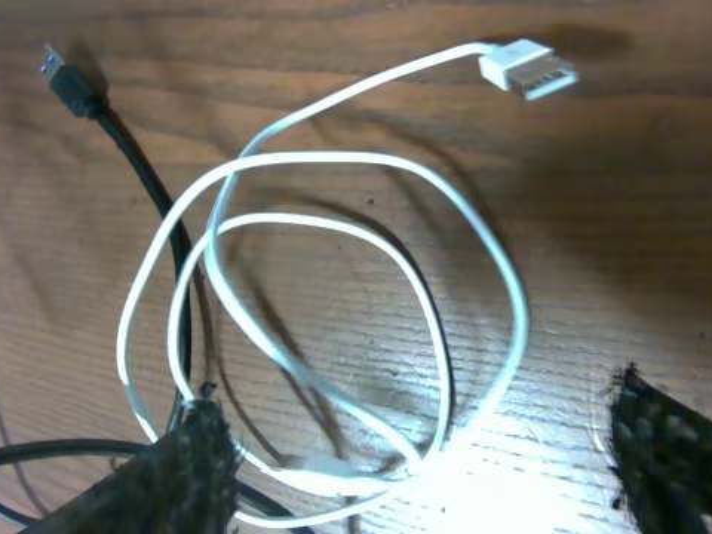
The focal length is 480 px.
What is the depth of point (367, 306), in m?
0.165
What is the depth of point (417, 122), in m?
0.155
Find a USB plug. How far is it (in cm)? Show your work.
Pixel: (522, 67)
Endpoints: (515, 41), (539, 97)
Span in the image = √((539 − 515)² + (97 − 41)²) = 61 px
Physical span ≈ 1.9 cm
Depth = focal length × physical span ÷ span in the image = 480 × 1.9 ÷ 61 = 15.0 cm
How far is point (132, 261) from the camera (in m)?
0.205
